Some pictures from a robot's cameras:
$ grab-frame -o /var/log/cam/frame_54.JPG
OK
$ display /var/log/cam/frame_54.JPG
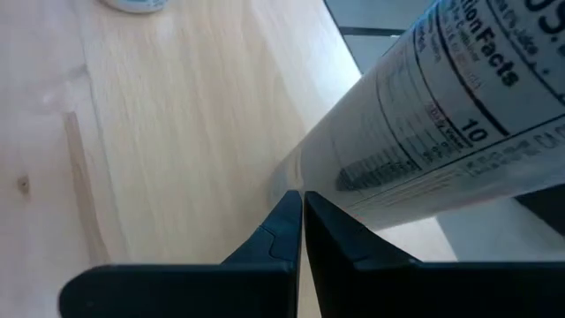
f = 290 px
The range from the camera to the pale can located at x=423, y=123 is 3.1 in.
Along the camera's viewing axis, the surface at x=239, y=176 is 6.7 in out.
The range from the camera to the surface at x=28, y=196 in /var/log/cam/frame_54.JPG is 9.8 in.
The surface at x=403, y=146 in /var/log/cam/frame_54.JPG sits 3.4 in from the camera.
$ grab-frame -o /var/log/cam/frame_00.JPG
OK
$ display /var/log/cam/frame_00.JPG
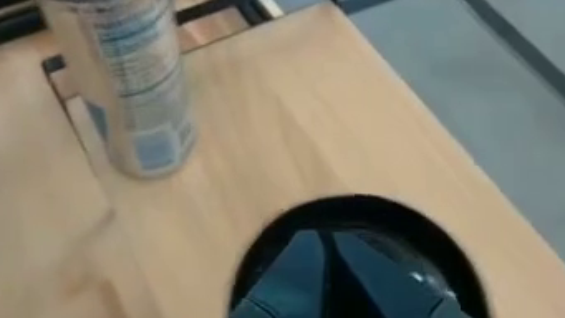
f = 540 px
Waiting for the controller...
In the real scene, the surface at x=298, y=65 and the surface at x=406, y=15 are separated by 63.4 in, point to point.
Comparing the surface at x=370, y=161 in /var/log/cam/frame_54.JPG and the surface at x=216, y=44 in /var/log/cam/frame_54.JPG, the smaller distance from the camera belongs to the surface at x=370, y=161 in /var/log/cam/frame_54.JPG.
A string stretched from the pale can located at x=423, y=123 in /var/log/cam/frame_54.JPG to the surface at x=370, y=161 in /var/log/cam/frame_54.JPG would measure 0.9 in.
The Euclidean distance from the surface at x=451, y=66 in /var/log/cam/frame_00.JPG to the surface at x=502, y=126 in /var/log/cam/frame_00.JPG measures 10.4 in.
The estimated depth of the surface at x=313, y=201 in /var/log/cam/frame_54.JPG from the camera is 3.7 in.
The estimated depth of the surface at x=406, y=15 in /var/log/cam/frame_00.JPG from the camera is 72.9 in.
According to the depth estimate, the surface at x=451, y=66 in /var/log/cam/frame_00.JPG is 67.5 in from the camera.
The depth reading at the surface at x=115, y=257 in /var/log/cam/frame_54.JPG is 10.0 in.
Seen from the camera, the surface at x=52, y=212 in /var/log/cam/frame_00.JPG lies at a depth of 18.0 in.
